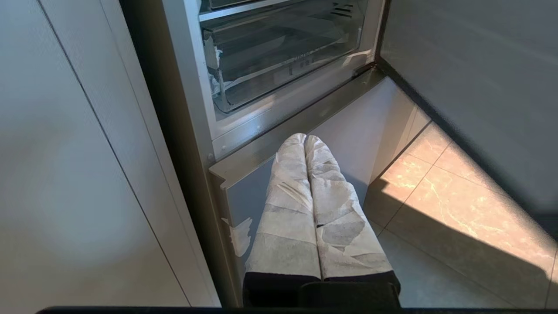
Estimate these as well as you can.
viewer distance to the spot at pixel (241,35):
465 mm
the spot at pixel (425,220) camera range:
1408 mm
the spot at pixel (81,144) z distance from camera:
314 mm
